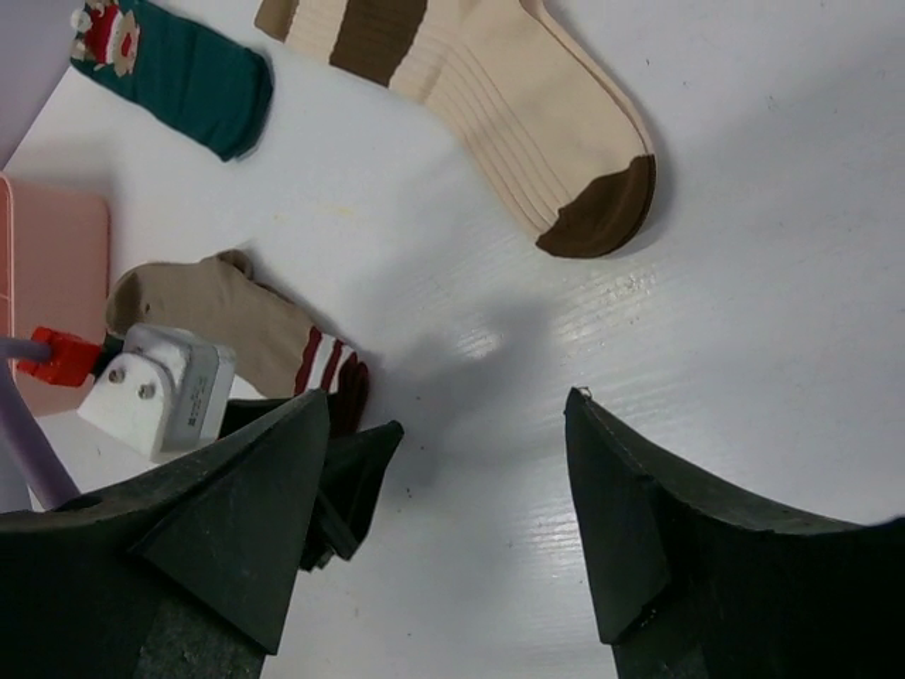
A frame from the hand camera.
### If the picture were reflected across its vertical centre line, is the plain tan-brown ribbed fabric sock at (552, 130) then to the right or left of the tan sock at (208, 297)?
left

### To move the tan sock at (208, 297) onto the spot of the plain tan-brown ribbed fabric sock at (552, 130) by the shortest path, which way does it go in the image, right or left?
right

